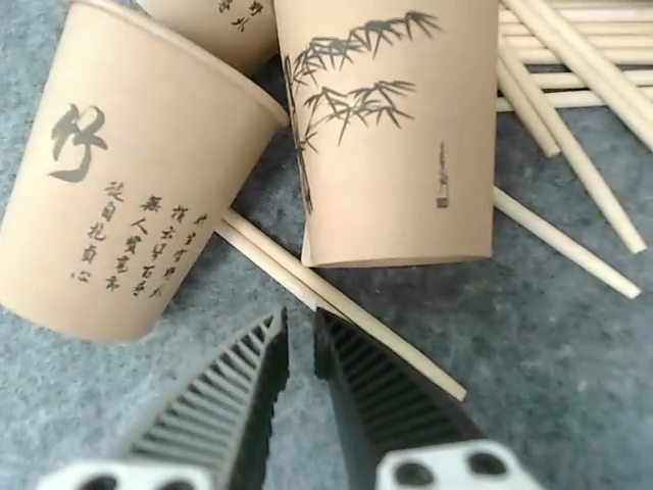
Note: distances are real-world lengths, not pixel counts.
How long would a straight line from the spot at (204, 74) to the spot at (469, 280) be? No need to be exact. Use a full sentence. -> The actual distance between the spot at (204, 74) and the spot at (469, 280) is close to 4 in.
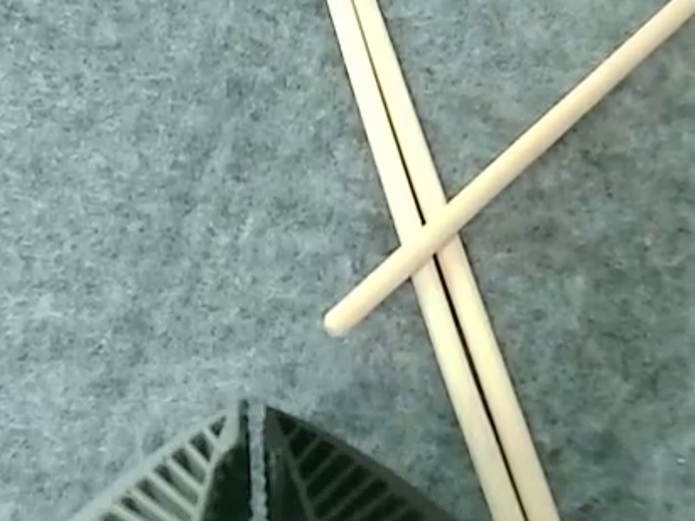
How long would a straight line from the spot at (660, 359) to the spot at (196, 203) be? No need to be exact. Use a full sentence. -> The actual distance between the spot at (660, 359) and the spot at (196, 203) is close to 4 in.
